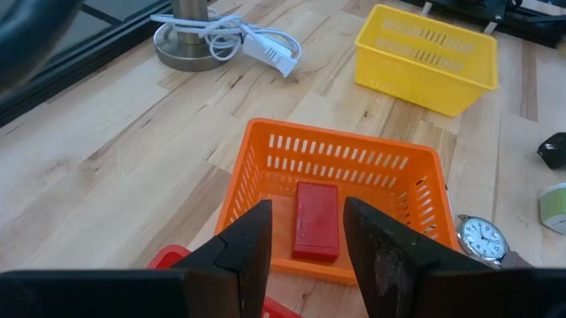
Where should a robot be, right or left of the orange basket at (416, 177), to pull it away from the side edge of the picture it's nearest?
left
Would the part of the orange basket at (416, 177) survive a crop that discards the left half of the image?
yes
